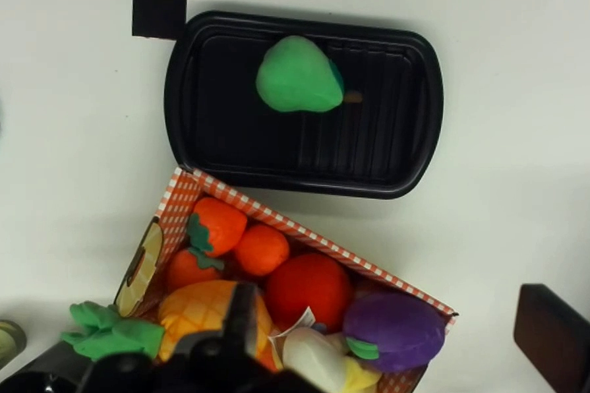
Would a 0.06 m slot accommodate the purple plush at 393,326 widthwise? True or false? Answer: false
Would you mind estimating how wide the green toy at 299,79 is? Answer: 0.07 m
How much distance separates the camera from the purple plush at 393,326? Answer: 0.40 m
